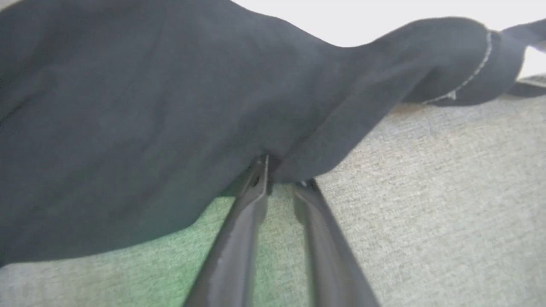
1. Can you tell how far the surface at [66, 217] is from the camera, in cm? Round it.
Approximately 10 centimetres.
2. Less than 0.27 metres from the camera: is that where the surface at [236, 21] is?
Yes.
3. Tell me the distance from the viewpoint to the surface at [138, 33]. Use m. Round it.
Approximately 0.12 metres.
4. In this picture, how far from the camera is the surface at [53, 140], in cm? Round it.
Approximately 11 centimetres.
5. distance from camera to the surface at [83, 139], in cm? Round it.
Approximately 11 centimetres.
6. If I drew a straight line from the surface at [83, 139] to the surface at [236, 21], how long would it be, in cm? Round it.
Approximately 11 centimetres.
